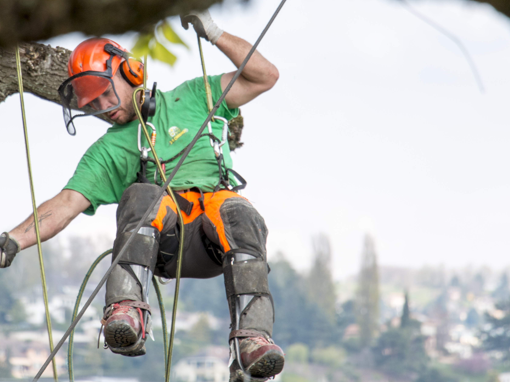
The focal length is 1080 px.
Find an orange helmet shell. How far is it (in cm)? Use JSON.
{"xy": [94, 63], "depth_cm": 350.5}
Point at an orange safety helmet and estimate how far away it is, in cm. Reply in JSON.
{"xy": [95, 75], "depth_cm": 348.2}
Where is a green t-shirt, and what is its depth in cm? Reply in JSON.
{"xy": [169, 141], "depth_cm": 349.3}
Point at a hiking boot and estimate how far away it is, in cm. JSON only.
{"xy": [125, 328], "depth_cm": 294.1}
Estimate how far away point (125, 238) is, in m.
3.070
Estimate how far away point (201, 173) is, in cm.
341.8
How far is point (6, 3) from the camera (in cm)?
175.3
